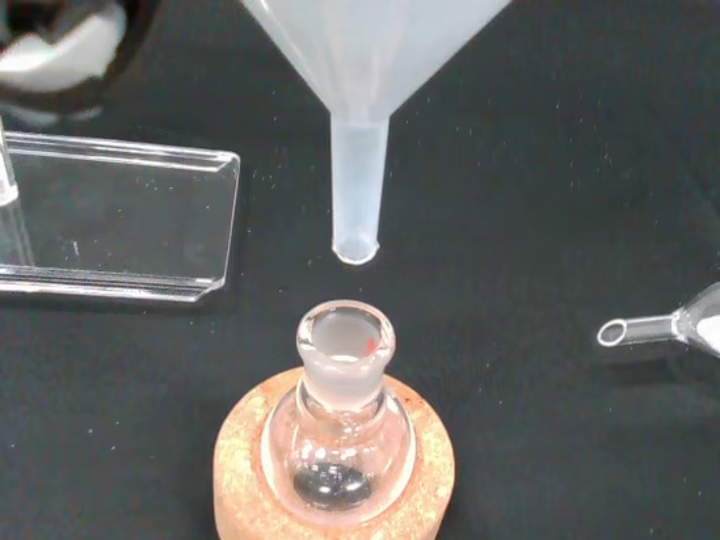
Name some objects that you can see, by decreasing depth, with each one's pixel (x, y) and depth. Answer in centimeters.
clear plastic tray: [96, 218], 36.1 cm
clear glass flask: [339, 448], 24.1 cm

